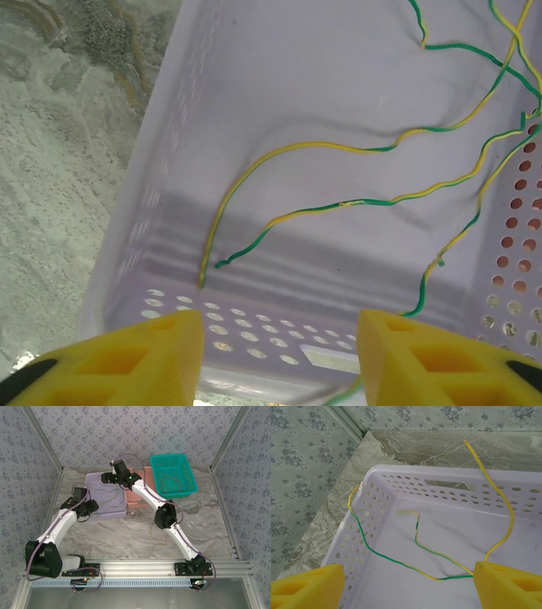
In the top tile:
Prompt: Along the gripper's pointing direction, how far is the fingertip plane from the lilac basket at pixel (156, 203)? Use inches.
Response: 4.0

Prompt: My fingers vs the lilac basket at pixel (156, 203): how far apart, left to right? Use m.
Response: left by 0.070

